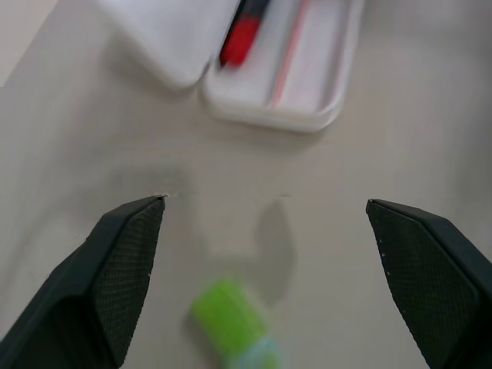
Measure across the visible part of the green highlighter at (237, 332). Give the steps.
Actual size ≈ 2.6 cm
Endpoints: (215, 347), (260, 318)
Size in pixels = sqrt((260 - 215)^2 + (347 - 318)^2) = 54 px
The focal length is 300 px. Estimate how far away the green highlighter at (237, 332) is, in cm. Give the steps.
Depth = focal length * actual size / size in pixels = 300 * 2.6 / 54 = 14.4 cm
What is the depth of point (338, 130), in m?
0.187
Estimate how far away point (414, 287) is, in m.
0.075
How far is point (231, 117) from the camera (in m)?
0.201
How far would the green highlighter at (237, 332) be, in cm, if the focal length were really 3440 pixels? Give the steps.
Depth = focal length * actual size / size in pixels = 3440 * 2.6 / 54 = 165.6 cm
